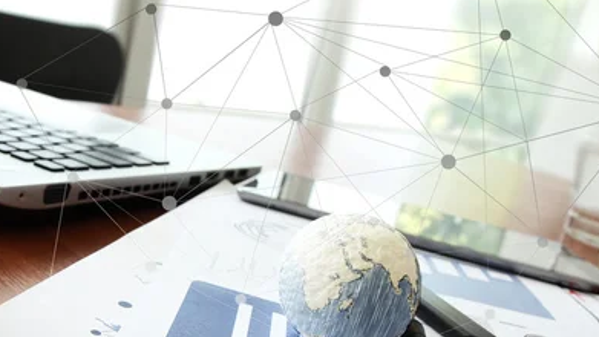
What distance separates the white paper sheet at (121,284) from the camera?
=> about 33.9 centimeters
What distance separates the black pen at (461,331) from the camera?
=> about 33.0 centimeters
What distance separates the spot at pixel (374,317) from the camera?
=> about 28.8 centimeters
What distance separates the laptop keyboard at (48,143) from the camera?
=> about 45.8 centimeters
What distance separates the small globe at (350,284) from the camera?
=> about 28.8 centimeters
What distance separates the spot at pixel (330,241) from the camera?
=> about 29.9 centimeters
